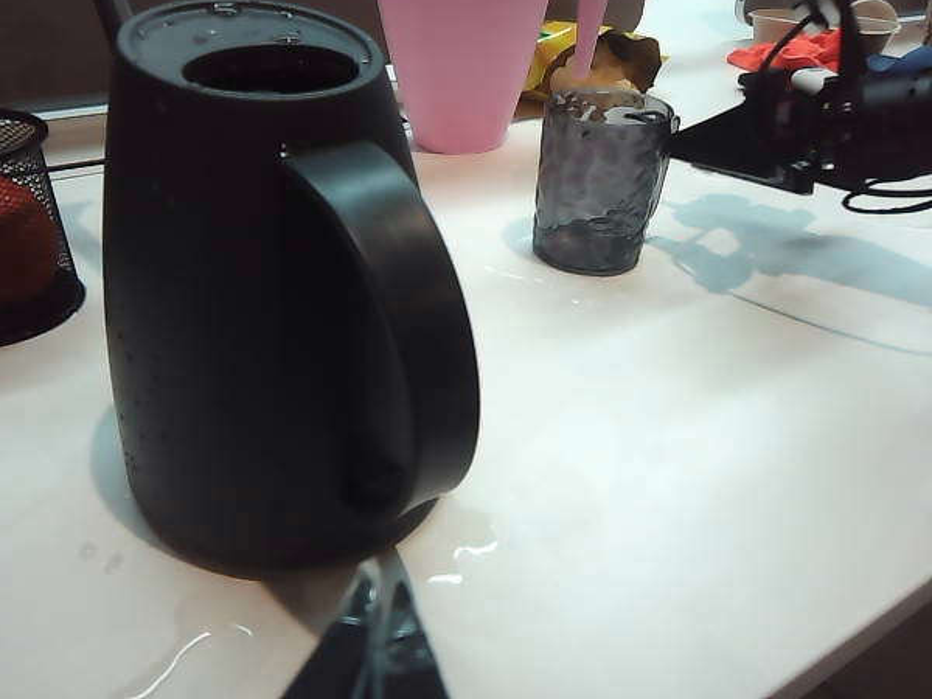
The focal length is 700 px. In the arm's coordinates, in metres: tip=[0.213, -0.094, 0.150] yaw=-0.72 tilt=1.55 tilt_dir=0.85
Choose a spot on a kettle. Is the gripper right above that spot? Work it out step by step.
Kettle: at (257, 288)
Where the gripper would land: below the image
Offset right in the image ≈ -0.047 m
Offset up in the image ≈ 0.121 m
Image right, in the arm's axes = (cos(yaw), sin(yaw)) = (cos(-0.72), sin(-0.72)) = (0.752, -0.659)
Image up, in the arm's axes = (-sin(yaw), cos(yaw)) = (0.659, 0.752)
Move = offset right · image right + offset up · image up = -0.047 · (0.752, -0.659) + 0.121 · (0.659, 0.752) = (0.044, 0.122) m
New position = tip + move = (0.213, -0.094) + (0.044, 0.122) = (0.257, 0.028) m
Length of the move = √(0.044² + 0.122²) = 0.130 m
Lined up (within 0.02 m)? 0.130 ≥ 0.02, so no
